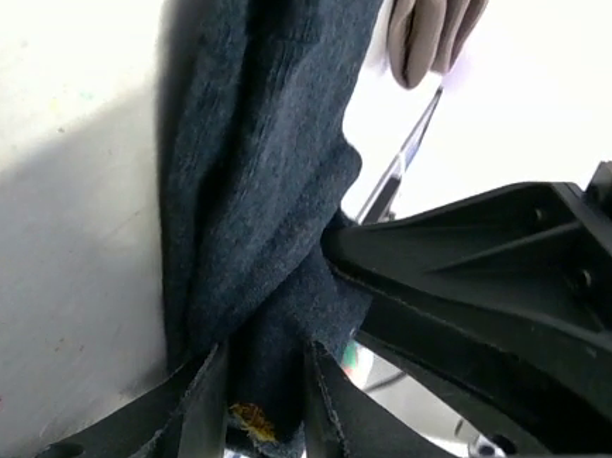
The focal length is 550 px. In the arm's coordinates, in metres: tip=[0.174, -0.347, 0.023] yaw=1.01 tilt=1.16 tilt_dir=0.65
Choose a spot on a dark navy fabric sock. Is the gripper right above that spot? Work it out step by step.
Dark navy fabric sock: at (257, 176)
Where the gripper would land: (263, 348)
Gap right in the picture ~ 0.017 m
Gap up in the picture ~ 0.056 m
Picture right, in the arm's axes = (cos(yaw), sin(yaw)) = (cos(1.01), sin(1.01)) = (0.532, 0.847)
Picture up, in the arm's axes = (-sin(yaw), cos(yaw)) = (-0.847, 0.532)
Move = gap right * picture right + gap up * picture up = 0.017 * (0.532, 0.847) + 0.056 * (-0.847, 0.532) = (-0.038, 0.044) m
Target = tip + move = (0.174, -0.347) + (-0.038, 0.044) = (0.136, -0.303) m
Length of the move = sqrt((-0.038)**2 + 0.044**2) = 0.058 m
Lined up (within 0.02 m)? 0.058 >= 0.02, so no
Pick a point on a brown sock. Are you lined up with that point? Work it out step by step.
Brown sock: at (418, 17)
Where the gripper would land: (263, 348)
Gap right in the picture ~ 0.130 m
Gap up in the picture ~ -0.001 m
Picture right, in the arm's axes = (cos(yaw), sin(yaw)) = (cos(1.01), sin(1.01)) = (0.532, 0.847)
Picture up, in the arm's axes = (-sin(yaw), cos(yaw)) = (-0.847, 0.532)
Move = gap right * picture right + gap up * picture up = 0.130 * (0.532, 0.847) + (-0.001) * (-0.847, 0.532) = (0.070, 0.110) m
Target = tip + move = (0.174, -0.347) + (0.070, 0.110) = (0.244, -0.237) m
Length of the move = sqrt(0.070**2 + 0.110**2) = 0.130 m
Lined up (within 0.02 m)? 0.130 >= 0.02, so no
